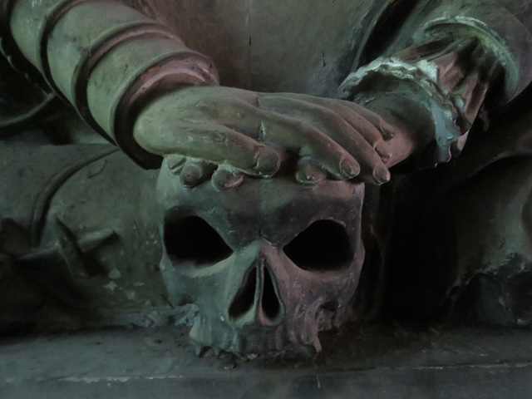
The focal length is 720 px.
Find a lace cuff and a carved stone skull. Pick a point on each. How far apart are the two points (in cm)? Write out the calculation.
Lace cuff: pixel (434, 86), depth ≈ 50.1 cm
Carved stone skull: pixel (262, 259), depth ≈ 45.7 cm
Offset across the image ≈ 16.8 cm
Depth offset = 50.1 - 45.7 = 4.4 cm
Straight-line distance = sqrt(offset across the image^2 + depth offset^2) = sqrt(16.8^2 + 4.4^2) = 17.4 cm
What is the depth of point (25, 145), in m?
0.648
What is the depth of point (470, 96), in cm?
50.8
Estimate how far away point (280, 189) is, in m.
0.457
